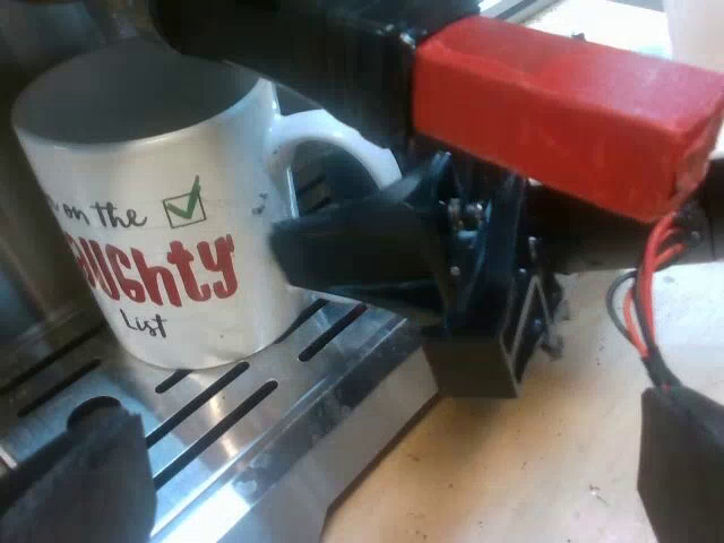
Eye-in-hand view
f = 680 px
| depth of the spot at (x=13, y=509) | 85 millimetres |
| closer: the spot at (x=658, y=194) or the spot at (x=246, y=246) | the spot at (x=658, y=194) |
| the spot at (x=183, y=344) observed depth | 240 millimetres |
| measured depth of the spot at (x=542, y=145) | 105 millimetres |
